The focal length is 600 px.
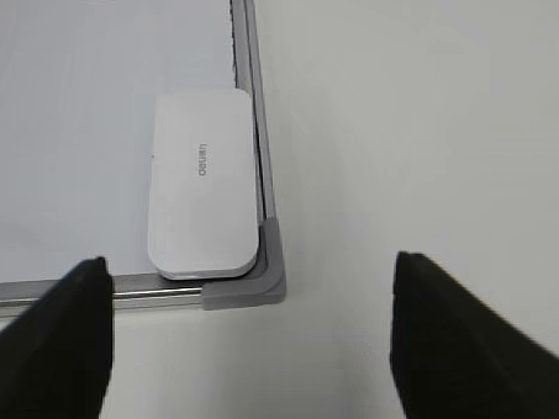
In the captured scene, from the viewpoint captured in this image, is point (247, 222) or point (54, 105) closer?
point (247, 222)

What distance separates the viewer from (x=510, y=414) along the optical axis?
0.251 feet

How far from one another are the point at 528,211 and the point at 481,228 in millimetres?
32

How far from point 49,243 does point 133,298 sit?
64 mm

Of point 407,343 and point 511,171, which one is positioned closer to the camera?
point 407,343

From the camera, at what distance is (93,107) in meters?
0.40

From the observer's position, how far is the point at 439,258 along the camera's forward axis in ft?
1.16

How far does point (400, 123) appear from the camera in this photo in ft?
1.33

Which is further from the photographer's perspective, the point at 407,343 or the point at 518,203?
the point at 518,203

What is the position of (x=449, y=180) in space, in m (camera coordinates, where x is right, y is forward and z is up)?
(0.106, 0.382, 0.018)

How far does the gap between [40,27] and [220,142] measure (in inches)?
7.15

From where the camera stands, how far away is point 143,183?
0.37 meters

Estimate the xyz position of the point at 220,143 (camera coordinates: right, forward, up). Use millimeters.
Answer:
(-36, 368, 40)

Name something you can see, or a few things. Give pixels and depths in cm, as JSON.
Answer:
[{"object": "grey corner cap", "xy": [264, 272], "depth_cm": 32.9}, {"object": "eraser", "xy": [201, 184], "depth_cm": 35.3}]

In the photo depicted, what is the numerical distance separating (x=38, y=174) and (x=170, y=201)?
0.298 feet

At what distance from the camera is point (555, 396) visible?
0.253 ft

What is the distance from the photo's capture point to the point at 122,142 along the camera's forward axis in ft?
1.26

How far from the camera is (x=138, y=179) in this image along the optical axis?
0.37m
